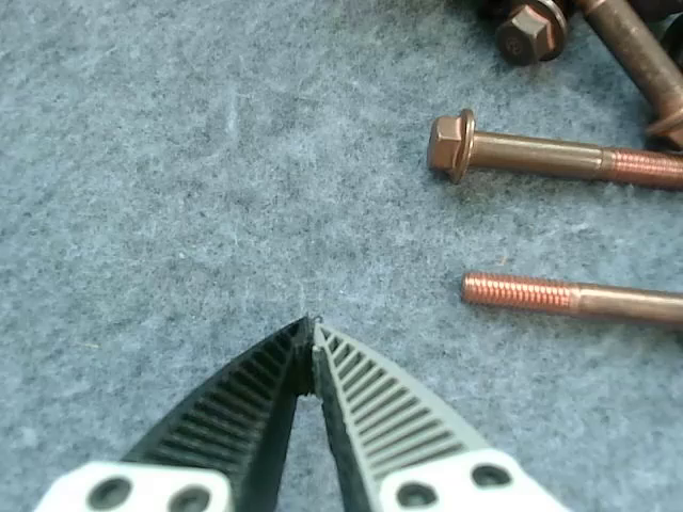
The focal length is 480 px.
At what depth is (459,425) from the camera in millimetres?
87

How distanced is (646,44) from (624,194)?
4.0cm

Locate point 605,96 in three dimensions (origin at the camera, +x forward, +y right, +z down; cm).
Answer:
(14.3, 7.8, -4.7)

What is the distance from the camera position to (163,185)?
152 mm

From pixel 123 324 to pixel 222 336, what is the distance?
0.031 metres

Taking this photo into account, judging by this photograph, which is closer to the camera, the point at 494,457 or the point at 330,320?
the point at 494,457

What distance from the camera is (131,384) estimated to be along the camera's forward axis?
14.5 cm

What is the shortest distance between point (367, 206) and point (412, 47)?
5.2 cm

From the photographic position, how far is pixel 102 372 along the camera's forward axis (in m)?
0.146

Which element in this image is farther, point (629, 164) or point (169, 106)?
point (169, 106)

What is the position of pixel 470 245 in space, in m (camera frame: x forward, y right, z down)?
(0.141, 0.038, -0.003)

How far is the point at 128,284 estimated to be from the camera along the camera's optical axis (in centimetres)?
14.9

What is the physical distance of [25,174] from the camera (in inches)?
6.17

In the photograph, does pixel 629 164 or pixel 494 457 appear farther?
pixel 629 164

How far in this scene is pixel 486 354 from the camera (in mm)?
137

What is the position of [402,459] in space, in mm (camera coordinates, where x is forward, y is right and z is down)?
(79, 10, 33)

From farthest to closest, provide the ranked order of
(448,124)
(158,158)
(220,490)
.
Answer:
(158,158), (448,124), (220,490)

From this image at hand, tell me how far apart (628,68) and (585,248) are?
5.0 cm

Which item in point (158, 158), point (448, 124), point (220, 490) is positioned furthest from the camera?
point (158, 158)

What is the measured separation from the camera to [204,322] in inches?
5.72

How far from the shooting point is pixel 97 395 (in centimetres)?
14.6

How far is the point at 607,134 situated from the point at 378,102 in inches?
2.67
